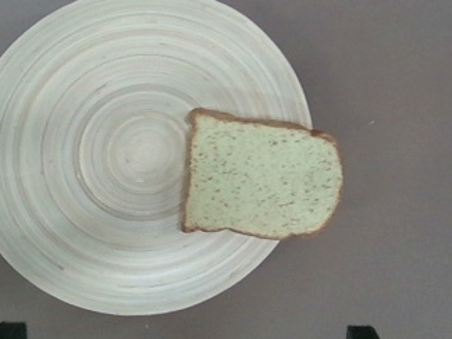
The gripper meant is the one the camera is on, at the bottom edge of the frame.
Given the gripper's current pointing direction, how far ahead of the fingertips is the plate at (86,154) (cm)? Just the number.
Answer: 32.1
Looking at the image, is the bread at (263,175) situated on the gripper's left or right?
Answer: right
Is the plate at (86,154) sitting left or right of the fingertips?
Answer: left
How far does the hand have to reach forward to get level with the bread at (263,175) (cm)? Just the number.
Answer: 32.4
